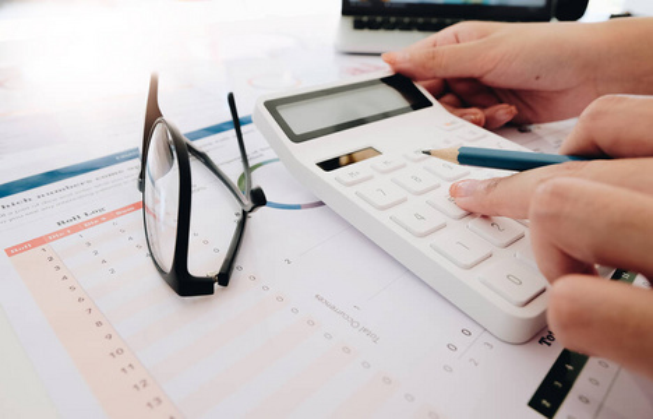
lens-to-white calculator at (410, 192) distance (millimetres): 252
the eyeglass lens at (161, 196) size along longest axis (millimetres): 61
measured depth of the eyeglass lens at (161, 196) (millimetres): 231
